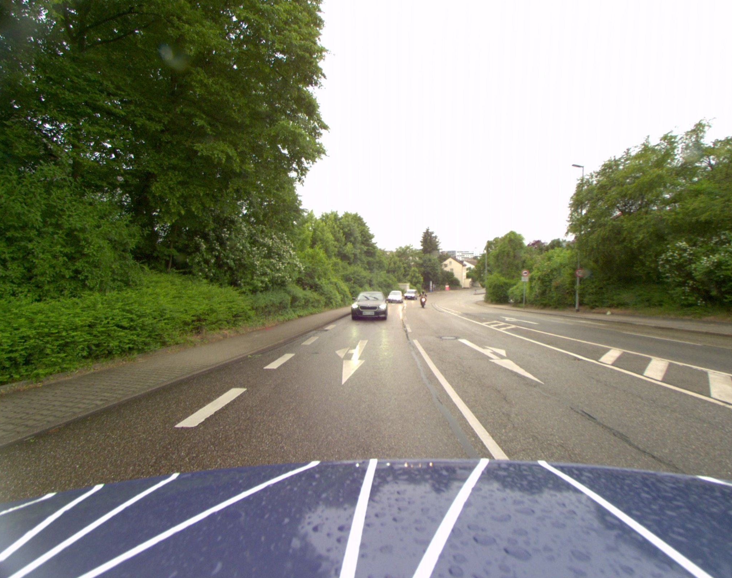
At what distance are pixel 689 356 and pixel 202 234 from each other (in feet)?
50.4

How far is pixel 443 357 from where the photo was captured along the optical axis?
8.38 meters

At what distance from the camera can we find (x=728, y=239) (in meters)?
12.8

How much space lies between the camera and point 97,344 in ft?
20.6

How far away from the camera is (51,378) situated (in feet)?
18.3

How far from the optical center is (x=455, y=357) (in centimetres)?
839

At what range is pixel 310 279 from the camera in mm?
24634

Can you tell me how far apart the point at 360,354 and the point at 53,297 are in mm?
6459

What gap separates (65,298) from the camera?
6.41 m

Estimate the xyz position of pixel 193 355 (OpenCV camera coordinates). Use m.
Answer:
(-4.29, 1.67, 8.28)

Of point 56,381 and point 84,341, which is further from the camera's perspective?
point 84,341

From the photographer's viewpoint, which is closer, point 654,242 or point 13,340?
point 13,340

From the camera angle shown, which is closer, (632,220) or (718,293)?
(718,293)

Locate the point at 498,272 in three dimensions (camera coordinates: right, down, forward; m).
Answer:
(19.98, -2.42, 49.12)

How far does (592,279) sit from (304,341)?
21.3 meters

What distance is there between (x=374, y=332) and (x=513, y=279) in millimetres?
39315

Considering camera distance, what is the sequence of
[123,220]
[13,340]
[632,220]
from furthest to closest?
[632,220], [123,220], [13,340]

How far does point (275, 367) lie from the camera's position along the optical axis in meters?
7.42

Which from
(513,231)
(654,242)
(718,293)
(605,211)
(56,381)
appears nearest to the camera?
(56,381)

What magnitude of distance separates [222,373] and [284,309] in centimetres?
846

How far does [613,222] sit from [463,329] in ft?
36.3

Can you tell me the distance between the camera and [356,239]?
168 feet

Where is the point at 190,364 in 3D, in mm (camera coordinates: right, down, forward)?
(-3931, 1691, 7425)
